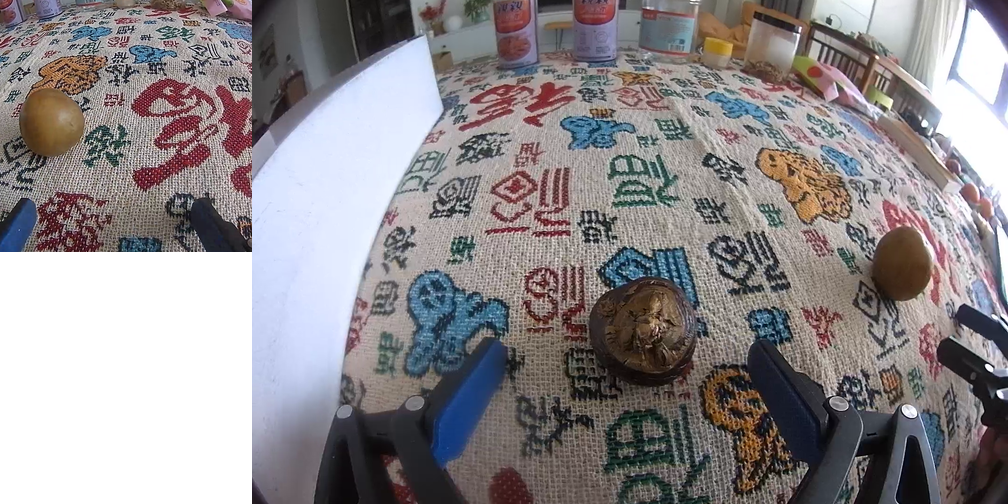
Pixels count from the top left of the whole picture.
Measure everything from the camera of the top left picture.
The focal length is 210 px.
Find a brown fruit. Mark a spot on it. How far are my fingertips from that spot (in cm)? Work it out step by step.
Where the fingertips would meet: pixel (113, 200), depth ≈ 12.9 cm
Brown fruit: pixel (51, 122), depth ≈ 13.1 cm
Forward = object depth - fingertip depth = 13.1 - 12.9 = 0.2 cm
Right of the fingertips ≈ -4.0 cm
Down from the fingertips ≈ -5.0 cm
Total distance = sqrt(forward^2 + right^2 + down^2) = sqrt(0.2^2 + (-4.0)^2 + (-5.0)^2) = 6.4 cm
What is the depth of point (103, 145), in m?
0.156
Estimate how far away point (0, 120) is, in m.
0.194
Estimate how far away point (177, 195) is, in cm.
12.3
